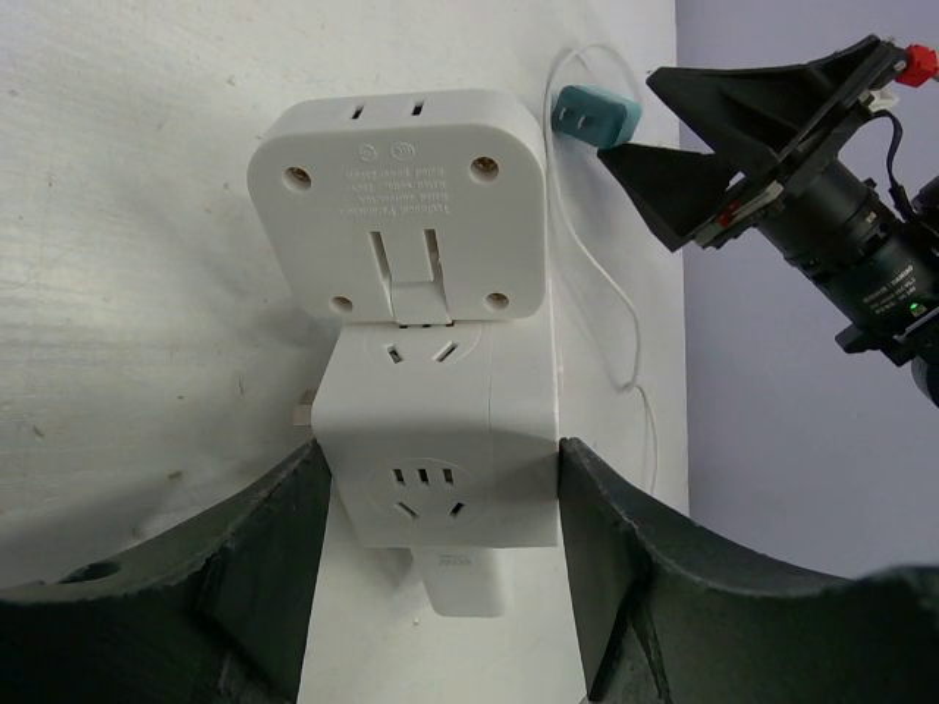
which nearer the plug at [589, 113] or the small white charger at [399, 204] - the small white charger
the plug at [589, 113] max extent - 5.3 centimeters
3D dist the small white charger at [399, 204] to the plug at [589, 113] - 27.5 centimeters
